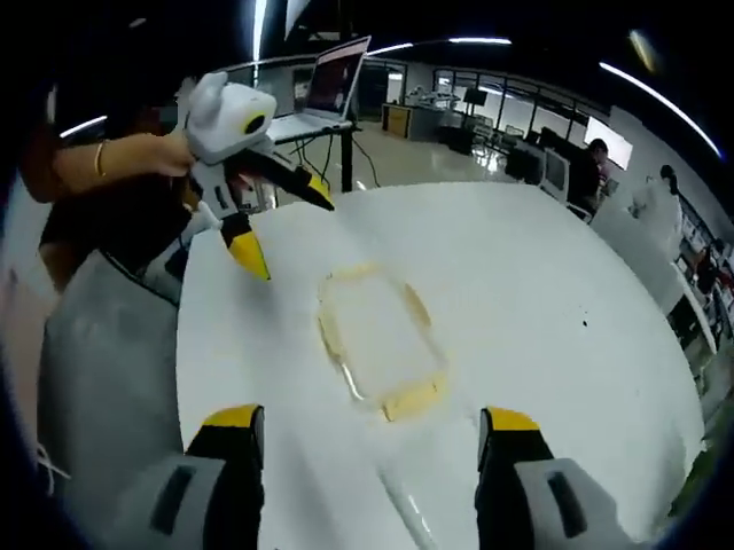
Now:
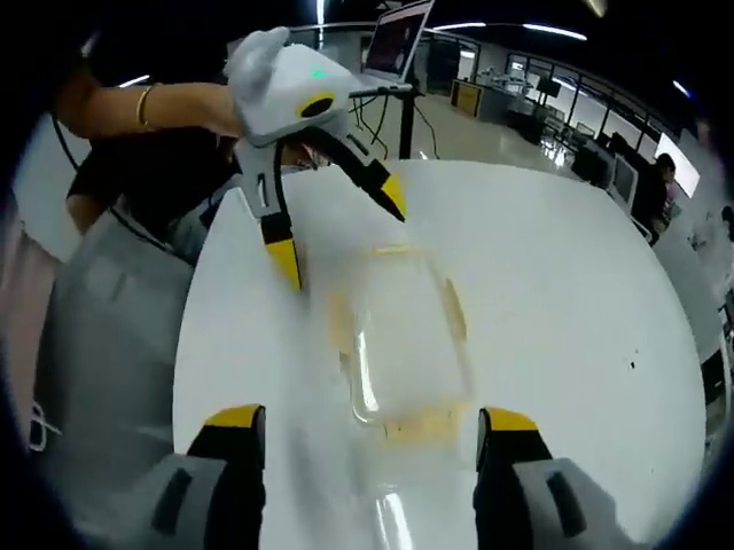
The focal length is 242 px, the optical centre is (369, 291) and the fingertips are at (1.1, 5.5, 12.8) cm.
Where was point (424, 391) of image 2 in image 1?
[407, 372]
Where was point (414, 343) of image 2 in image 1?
[388, 337]
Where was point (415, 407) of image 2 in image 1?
[403, 385]
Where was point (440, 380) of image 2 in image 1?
[419, 362]
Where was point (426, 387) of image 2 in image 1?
[407, 369]
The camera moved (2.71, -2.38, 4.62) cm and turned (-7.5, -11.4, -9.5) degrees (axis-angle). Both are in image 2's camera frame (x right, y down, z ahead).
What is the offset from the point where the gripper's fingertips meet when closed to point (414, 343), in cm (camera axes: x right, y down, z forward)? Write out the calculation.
Same point in image 1: (388, 337)
Lens distortion: small
Without the rotation = (388, 337) rotated by (7.5, 11.4, 9.5) degrees = (431, 312)
Disparity in y = 312 - 343 = -31 px
Pixels from centre = 312 - 291 = 21 px
Depth = (focal length · move down - pixels from centre · move ahead) / disparity = (242 · (-2.38) - 21 · 4.62) / (-31) = (-575.96 - 97.02) / (-31) = -672.98 / (-31) = 21.7 cm
Right of the camera ≈ 4.1 cm
Down from the camera ≈ 4.8 cm
From the fingertips = (right, down, depth) - fingertips = (4.1, 4.8, 21.7) - (1.1, 5.5, 12.8) = (3.0, -0.7, 8.9) cm
Between the fingers? no
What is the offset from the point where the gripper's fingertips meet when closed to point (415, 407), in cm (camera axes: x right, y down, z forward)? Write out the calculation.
Same point in image 1: (403, 385)
Lens distortion: too large to triangulate
Depth by eye ≈ 18.5 cm
Right of the camera ≈ 3.9 cm
Down from the camera ≈ 9.8 cm
From the fingertips = (right, down, depth) - fingertips = (3.9, 9.8, 18.5) - (1.1, 5.5, 12.8) = (2.8, 4.3, 5.7) cm
Between the fingers? no
